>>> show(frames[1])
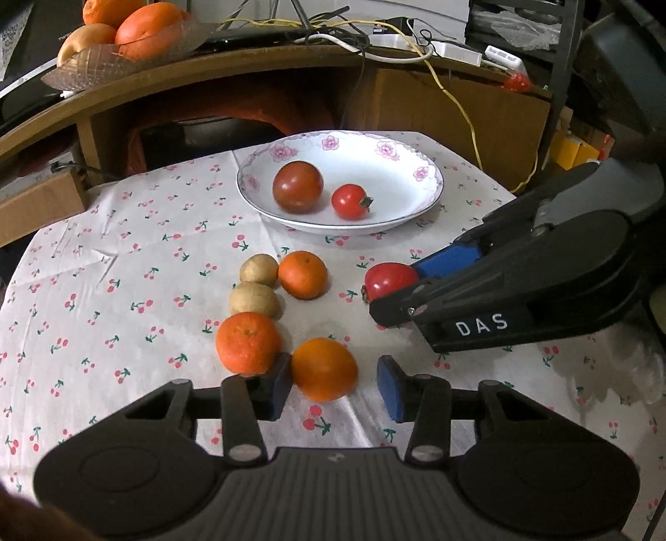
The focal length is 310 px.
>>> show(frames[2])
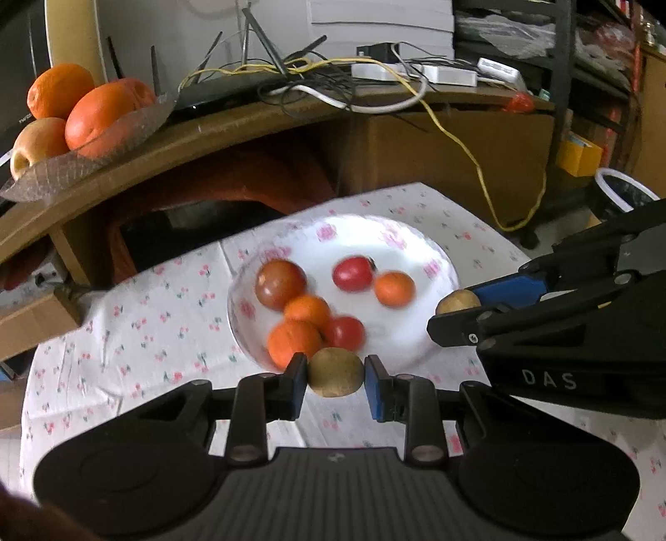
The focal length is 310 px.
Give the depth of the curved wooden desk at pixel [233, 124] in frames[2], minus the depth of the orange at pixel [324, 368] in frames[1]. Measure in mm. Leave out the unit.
134
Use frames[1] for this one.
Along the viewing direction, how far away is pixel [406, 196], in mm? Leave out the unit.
272
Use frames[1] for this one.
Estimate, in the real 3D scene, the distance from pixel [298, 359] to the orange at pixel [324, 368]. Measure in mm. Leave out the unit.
14
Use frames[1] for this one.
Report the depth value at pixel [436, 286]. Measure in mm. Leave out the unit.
123
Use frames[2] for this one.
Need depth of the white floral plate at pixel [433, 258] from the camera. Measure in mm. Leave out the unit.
256
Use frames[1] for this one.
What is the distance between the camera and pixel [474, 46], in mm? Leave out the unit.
617
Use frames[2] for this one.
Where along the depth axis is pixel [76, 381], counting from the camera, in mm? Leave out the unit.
217
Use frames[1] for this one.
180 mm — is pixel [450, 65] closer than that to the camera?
no
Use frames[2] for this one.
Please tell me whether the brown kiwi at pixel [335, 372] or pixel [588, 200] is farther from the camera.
pixel [588, 200]
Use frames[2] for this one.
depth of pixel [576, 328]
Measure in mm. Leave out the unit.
69
